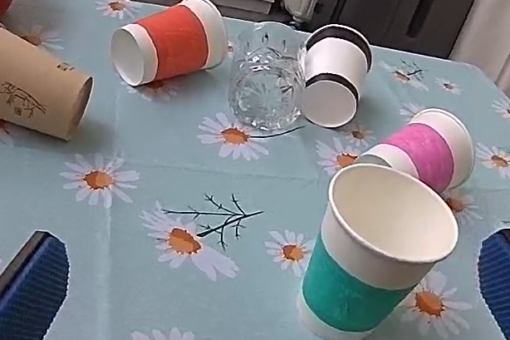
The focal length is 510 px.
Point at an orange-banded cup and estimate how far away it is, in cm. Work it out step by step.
Location: (171, 41)
Edge pixels: (116, 70), (223, 22)
Size in the image = sqrt((223 - 116)^2 + (70 - 22)^2) = 117 px
Actual size ≈ 11.0 cm
Distance = focal length * actual size / size in the image = 510 * 11.0 / 117 = 47.9 cm
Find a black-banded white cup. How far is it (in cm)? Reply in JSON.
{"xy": [335, 75], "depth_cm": 47.6}
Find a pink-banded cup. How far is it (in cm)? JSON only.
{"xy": [424, 150], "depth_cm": 39.4}
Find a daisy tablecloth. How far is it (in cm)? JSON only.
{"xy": [109, 204], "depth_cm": 33.0}
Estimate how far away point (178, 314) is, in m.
0.272
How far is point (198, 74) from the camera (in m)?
0.516
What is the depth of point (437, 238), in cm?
26.9
